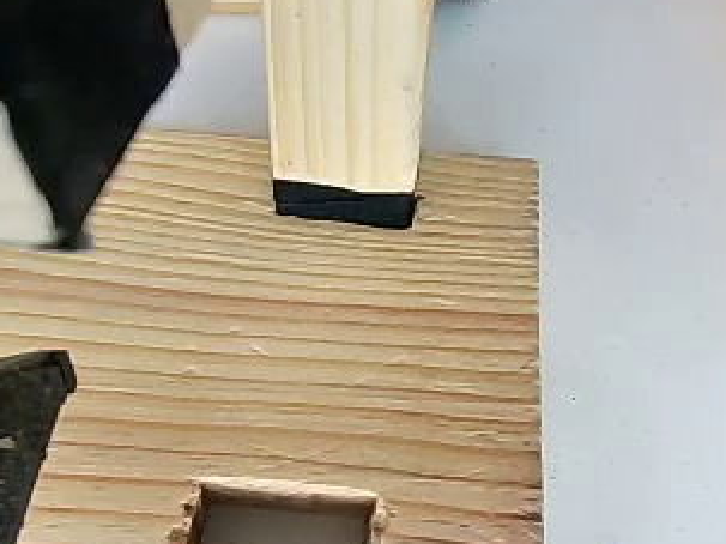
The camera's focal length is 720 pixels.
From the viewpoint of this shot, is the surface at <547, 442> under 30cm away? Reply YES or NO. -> YES
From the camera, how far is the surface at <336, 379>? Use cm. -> 16.2
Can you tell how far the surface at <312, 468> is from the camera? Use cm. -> 14.8
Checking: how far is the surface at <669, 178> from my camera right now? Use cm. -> 23.5
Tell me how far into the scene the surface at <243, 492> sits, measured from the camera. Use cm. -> 14.5
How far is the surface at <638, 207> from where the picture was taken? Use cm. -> 22.6
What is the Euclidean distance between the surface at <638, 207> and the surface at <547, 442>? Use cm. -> 9.1
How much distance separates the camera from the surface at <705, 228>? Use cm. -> 22.0
